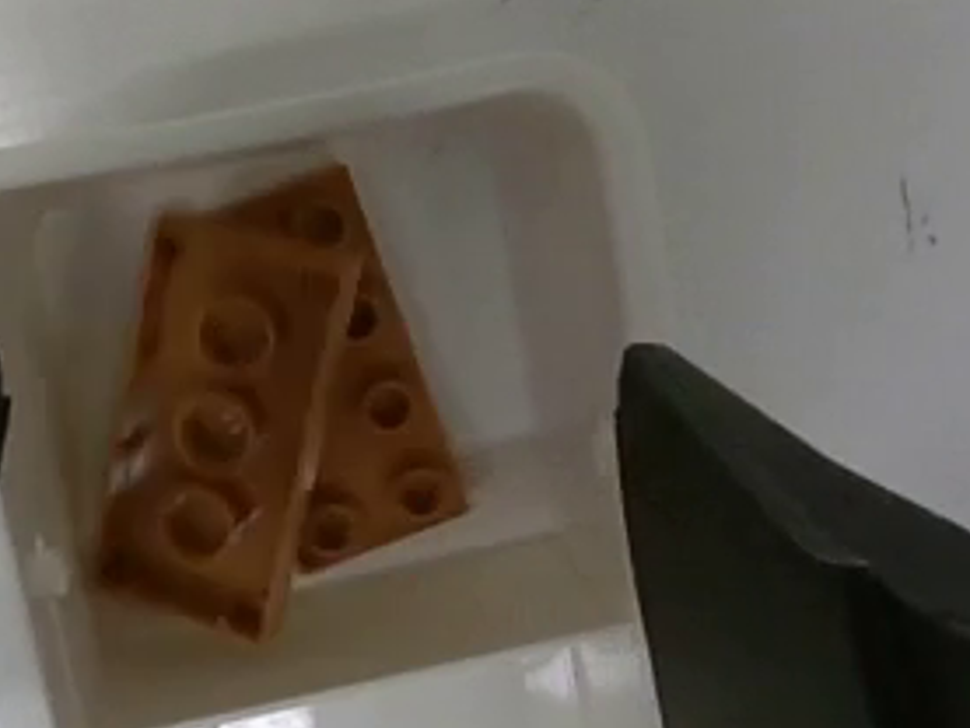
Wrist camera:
Question: Which side of the frame, right or left, is free of the brown lego near (243,316)?
Answer: Right

Question: Is the brown lego near (243,316) farther from the right or left edge of the photo?
Answer: Right

